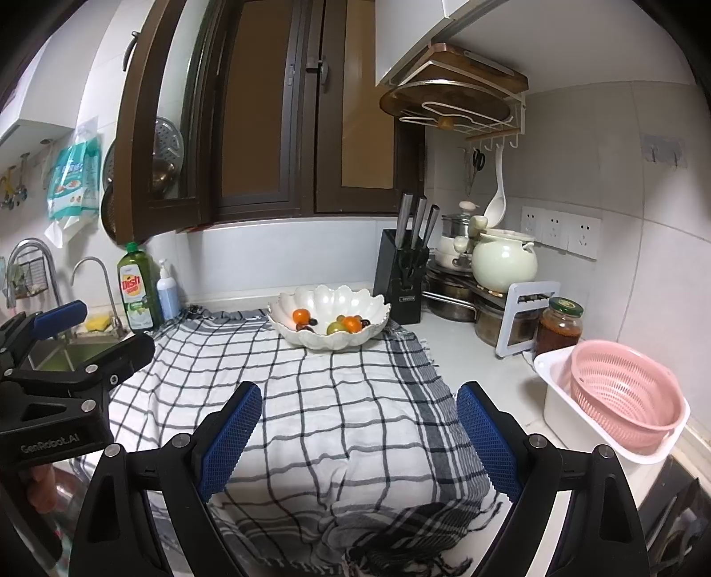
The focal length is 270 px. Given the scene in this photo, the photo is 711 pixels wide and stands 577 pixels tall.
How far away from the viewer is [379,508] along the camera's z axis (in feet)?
0.782

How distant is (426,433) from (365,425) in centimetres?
8.9

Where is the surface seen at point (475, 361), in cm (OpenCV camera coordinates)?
(24.6, 11.8, 53.6)

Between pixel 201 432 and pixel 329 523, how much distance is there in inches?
10.53

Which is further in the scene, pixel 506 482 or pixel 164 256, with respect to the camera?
pixel 164 256

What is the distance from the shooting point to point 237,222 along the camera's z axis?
72.5cm

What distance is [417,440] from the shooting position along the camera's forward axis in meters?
0.341

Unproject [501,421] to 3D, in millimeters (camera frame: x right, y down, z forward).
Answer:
(52, 42, 84)

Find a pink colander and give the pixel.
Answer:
(621,396)

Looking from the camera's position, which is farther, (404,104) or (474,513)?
(404,104)

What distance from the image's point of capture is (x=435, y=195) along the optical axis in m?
0.790

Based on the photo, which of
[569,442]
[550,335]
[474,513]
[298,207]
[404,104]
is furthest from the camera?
[298,207]

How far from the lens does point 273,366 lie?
1.665 feet

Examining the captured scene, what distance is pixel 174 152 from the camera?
52.6 centimetres

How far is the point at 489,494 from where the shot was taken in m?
0.244

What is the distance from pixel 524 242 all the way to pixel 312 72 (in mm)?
774

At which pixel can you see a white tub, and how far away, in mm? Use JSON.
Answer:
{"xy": [564, 406], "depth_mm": 291}

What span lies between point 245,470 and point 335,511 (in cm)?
12.6

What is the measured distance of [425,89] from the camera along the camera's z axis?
41.8 centimetres
